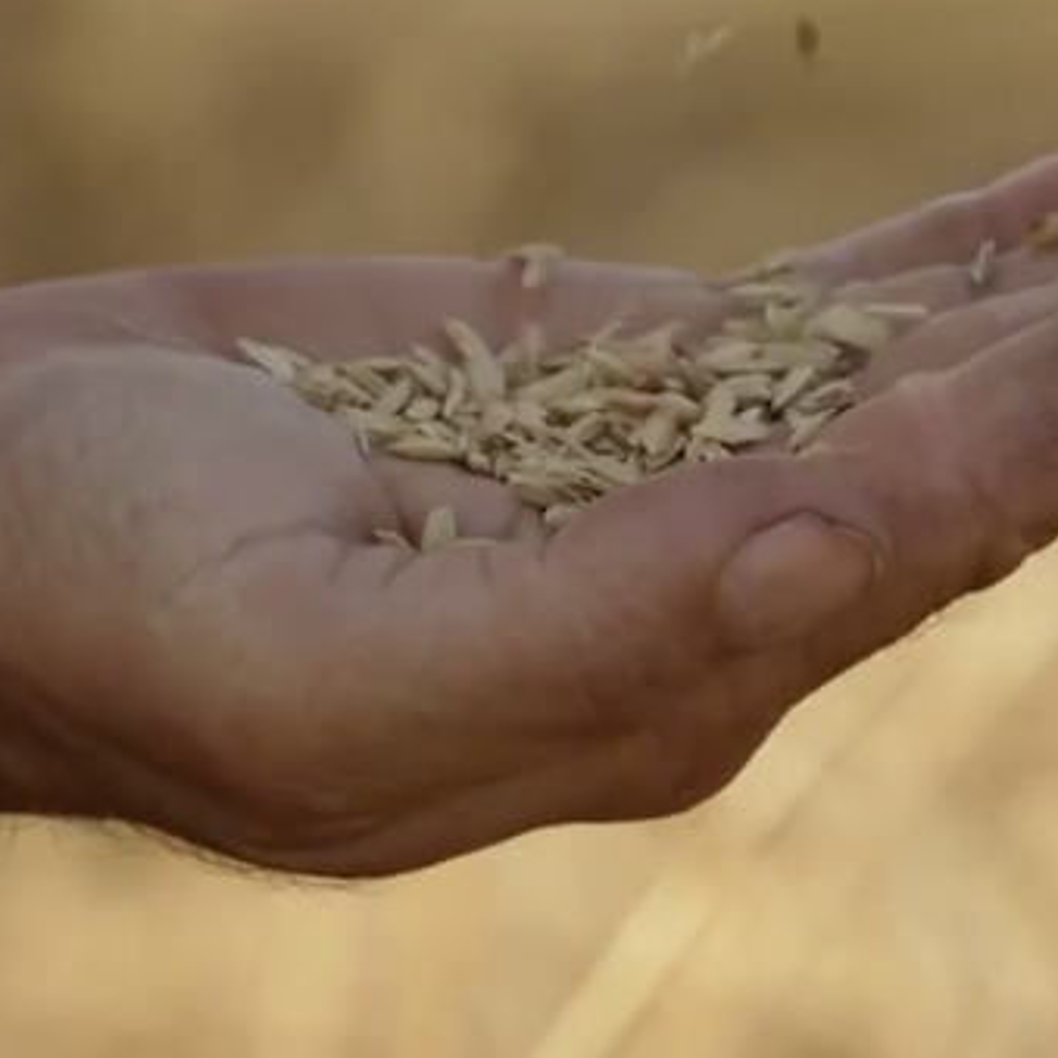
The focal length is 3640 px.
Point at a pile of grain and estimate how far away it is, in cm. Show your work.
Position in the image: (603, 394)
Endpoints: (248, 357), (922, 313)
Apparent size = √((922 - 248)² + (357 - 313)²) = 675 px
True size ≈ 8.0 cm
Distance = focal length × true size / apparent size = 3640 × 8.0 / 675 = 43.1 cm
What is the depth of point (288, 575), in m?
0.376
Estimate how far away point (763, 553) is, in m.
0.349
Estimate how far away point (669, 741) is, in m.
0.392
